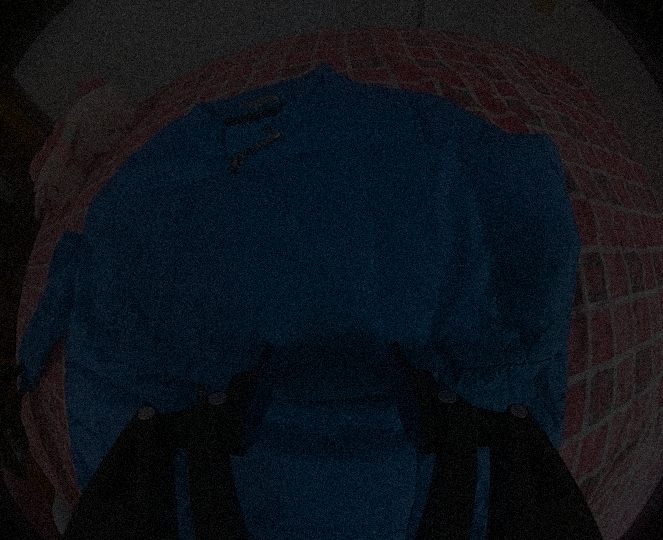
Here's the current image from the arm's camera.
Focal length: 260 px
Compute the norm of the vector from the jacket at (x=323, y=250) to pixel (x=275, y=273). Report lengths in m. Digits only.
0.031
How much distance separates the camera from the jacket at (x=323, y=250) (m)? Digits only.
0.148
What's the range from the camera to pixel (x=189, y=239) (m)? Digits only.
0.165
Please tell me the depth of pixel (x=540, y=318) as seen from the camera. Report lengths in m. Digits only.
0.101
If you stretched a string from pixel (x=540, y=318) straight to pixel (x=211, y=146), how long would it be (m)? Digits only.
0.286
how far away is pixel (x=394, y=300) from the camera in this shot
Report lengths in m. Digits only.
0.131
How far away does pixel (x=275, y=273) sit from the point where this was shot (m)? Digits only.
0.148
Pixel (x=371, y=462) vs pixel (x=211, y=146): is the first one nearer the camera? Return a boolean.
true
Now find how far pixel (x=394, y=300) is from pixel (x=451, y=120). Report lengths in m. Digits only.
0.159
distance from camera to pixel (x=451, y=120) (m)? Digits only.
0.160
